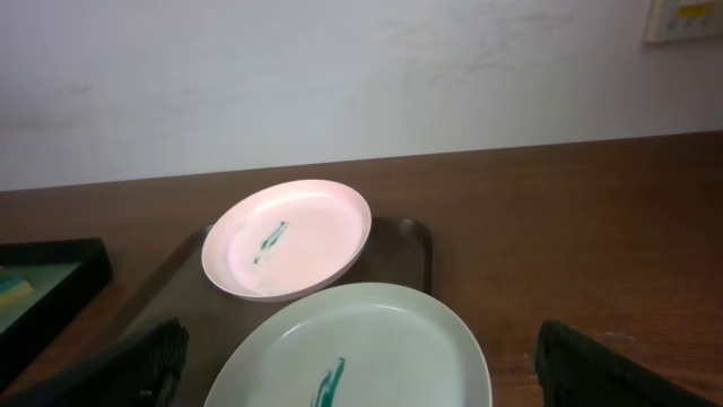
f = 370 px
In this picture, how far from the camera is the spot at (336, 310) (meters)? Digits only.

0.307

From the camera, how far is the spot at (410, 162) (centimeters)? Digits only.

60.0

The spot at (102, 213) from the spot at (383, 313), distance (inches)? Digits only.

20.3

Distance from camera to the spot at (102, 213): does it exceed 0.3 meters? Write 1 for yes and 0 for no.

1

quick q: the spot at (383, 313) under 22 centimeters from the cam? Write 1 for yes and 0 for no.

0

